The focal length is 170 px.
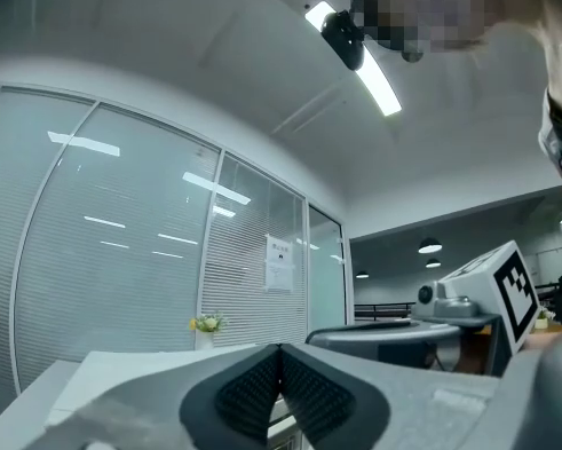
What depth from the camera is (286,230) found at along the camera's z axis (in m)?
1.669

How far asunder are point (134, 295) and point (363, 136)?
3.257 m

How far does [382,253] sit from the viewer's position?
15.601 ft

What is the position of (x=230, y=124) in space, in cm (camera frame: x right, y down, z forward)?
(-48.9, -102.7, 162.0)

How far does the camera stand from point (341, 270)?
2279mm

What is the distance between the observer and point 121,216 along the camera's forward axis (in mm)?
780

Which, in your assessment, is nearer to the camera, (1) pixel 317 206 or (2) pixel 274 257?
(2) pixel 274 257

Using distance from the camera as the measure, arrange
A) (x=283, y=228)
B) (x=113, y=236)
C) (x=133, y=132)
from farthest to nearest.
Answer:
(x=283, y=228)
(x=133, y=132)
(x=113, y=236)

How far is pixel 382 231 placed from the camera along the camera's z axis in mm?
2307

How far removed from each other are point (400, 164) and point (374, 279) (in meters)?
3.783

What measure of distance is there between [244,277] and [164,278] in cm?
55.3

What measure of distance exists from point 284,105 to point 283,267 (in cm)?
204.6

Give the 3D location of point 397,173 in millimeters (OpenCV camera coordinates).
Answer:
(1734, -818, 2336)

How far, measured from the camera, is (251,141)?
68.53 inches

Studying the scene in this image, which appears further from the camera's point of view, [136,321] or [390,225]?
[390,225]

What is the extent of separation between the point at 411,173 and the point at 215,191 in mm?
2578

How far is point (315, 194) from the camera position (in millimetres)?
2260

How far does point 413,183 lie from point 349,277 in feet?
5.324

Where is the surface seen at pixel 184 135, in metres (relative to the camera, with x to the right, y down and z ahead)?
(-0.750, -0.740, 1.229)

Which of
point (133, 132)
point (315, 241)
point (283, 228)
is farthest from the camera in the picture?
point (315, 241)

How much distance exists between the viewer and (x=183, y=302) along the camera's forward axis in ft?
2.842

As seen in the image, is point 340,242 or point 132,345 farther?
point 340,242

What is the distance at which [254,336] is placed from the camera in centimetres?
109.3
